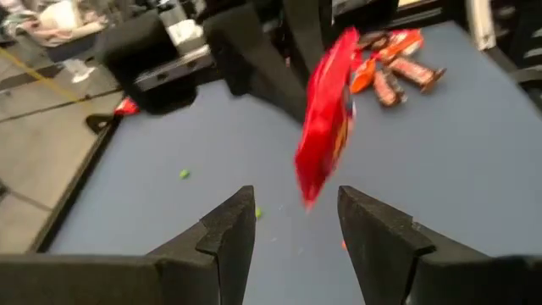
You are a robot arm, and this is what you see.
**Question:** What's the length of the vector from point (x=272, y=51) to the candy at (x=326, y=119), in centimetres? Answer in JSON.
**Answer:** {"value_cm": 6.2}

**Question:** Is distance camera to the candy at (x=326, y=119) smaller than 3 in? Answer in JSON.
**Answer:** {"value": false}

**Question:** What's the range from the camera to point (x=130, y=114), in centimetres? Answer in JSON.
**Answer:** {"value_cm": 63.7}

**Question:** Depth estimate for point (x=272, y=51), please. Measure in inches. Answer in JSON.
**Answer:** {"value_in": 5.6}

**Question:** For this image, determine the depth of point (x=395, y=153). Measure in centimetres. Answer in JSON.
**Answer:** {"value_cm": 36.0}

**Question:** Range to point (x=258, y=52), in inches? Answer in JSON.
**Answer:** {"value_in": 5.6}

